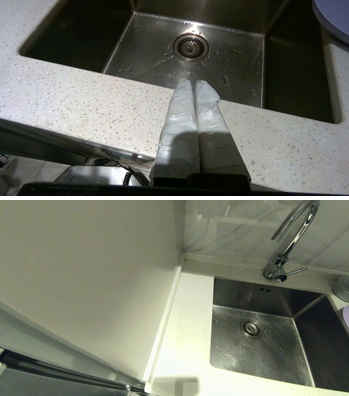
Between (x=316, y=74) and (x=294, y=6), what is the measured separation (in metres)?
0.24

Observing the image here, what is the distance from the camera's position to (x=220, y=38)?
591 millimetres

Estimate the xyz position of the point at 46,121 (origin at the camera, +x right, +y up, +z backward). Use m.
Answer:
(-0.164, -0.031, -0.224)

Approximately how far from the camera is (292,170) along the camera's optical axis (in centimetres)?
20.3

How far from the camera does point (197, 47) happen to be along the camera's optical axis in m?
0.57

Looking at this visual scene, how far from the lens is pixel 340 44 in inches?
11.43

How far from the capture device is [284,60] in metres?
0.43

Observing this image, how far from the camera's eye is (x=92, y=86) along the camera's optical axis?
24.9 cm

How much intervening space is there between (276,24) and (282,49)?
12.0 centimetres

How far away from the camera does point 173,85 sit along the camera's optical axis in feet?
1.70

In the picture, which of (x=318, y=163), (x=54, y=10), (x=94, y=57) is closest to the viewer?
(x=318, y=163)

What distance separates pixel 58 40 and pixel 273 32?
57.4 centimetres

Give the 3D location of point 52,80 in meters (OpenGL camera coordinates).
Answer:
(-0.179, 0.026, -0.256)

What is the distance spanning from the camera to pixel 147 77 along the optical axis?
529 mm

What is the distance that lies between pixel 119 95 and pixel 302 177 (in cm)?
24.5

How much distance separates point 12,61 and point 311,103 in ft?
1.63

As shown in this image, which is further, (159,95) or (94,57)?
(94,57)

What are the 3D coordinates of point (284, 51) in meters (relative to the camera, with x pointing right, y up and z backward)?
(0.277, 0.119, -0.442)

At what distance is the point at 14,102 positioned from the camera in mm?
241

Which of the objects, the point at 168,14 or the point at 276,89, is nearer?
the point at 276,89

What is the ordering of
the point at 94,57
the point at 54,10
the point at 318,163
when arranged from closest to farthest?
the point at 318,163 < the point at 54,10 < the point at 94,57

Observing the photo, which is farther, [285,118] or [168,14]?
[168,14]

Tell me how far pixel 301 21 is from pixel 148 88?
15.32 inches
